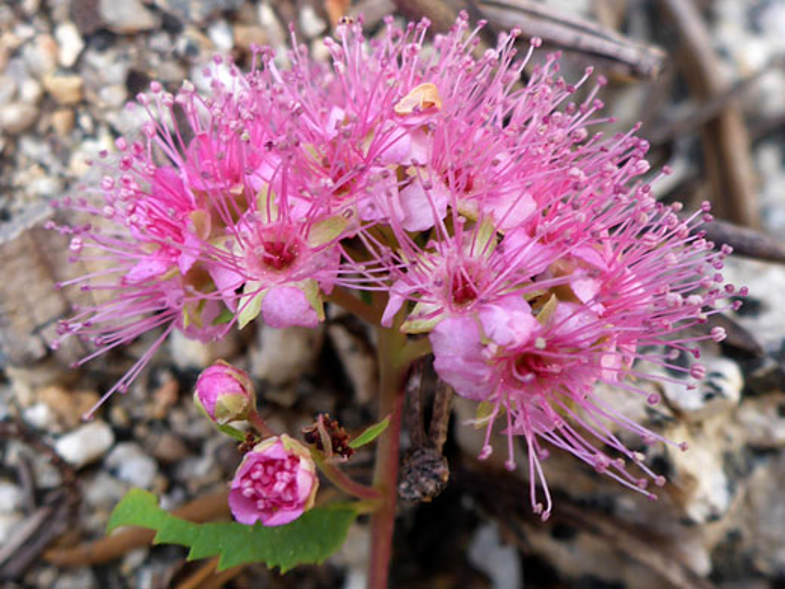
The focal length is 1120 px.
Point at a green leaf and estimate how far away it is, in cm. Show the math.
Position in the image: (240, 538)
Edges: (110, 523), (343, 541)
Size in pixels = √((343 − 110)² + (541 − 523)²) = 234 px
Actual size ≈ 1.4 cm
Distance from the camera = focal length × actual size / size in pixels = 1120 × 1.4 / 234 = 6.7 cm
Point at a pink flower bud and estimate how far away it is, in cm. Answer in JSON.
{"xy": [273, 484], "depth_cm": 6.2}
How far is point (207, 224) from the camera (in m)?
0.067
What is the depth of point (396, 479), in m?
0.073
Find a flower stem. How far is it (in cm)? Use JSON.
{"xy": [344, 481], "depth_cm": 6.9}
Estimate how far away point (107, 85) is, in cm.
8.8
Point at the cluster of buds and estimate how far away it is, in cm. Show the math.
Position in the image: (411, 233)
Edges: (67, 203), (743, 293)
Size in pixels = √((743 − 67)² + (293 − 203)²) = 682 px
Actual size ≈ 4.1 cm
Distance from the camera = focal length × actual size / size in pixels = 1120 × 4.1 / 682 = 6.7 cm
